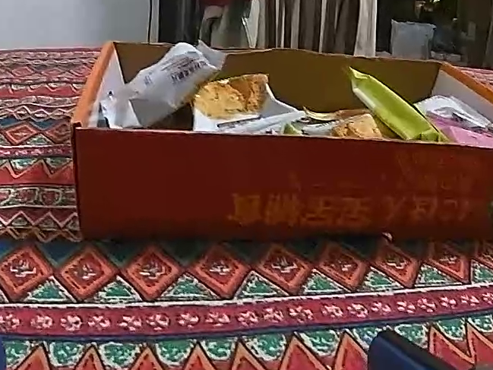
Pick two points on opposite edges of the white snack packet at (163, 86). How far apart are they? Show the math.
True size ≈ 3.0 cm
Endpoints: (149, 67), (179, 107)
Size in the image = sqrt((179 - 149)^2 + (107 - 67)^2) = 50 px
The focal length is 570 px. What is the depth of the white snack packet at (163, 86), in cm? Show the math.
Depth = focal length * true size / size in the image = 570 * 3.0 / 50 = 34.2 cm
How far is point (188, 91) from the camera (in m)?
0.323
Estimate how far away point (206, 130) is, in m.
0.316
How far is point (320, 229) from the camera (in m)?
0.327
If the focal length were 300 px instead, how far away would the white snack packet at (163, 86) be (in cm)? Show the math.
Depth = focal length * true size / size in the image = 300 * 3.0 / 50 = 18.0 cm
